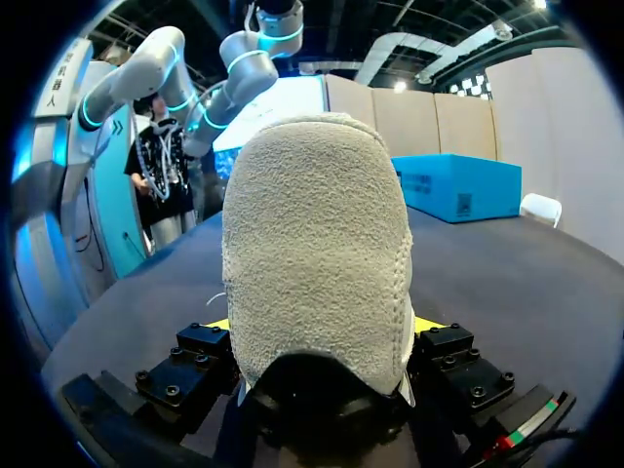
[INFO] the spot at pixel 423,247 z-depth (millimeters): 272
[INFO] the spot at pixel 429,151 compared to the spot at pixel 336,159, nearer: spot at pixel 336,159
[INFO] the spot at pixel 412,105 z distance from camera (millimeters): 1895
